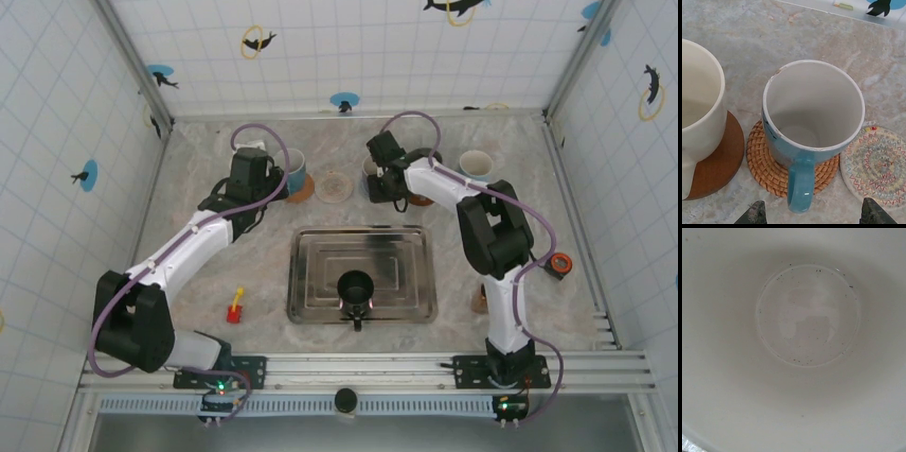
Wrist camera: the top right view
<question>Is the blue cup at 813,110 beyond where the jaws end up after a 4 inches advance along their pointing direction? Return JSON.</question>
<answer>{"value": true}</answer>
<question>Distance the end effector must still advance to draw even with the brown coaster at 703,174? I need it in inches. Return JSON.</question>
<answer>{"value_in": 4.9}</answer>
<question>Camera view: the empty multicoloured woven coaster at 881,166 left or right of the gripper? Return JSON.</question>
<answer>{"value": "right"}</answer>
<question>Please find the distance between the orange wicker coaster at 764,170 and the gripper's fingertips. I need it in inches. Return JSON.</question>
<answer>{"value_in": 7.0}</answer>
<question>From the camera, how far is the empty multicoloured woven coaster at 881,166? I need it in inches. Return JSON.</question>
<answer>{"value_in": 11.8}</answer>
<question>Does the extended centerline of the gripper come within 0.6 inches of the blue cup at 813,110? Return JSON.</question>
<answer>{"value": false}</answer>
